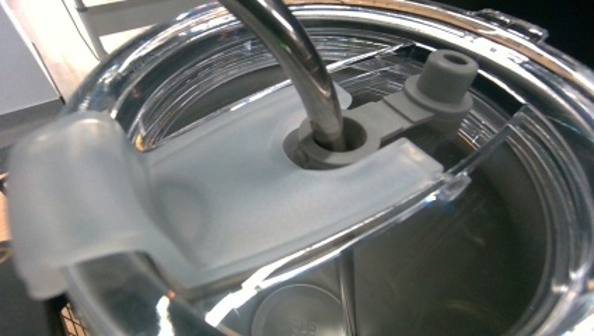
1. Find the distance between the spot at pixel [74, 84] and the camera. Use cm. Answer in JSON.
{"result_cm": 164}
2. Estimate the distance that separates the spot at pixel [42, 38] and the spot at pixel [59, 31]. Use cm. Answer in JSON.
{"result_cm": 13}
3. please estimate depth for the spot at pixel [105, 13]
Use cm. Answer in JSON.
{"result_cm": 150}
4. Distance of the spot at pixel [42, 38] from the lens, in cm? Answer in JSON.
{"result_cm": 199}
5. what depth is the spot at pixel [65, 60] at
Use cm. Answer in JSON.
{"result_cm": 181}
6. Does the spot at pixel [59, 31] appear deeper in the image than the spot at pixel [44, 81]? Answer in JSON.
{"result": true}
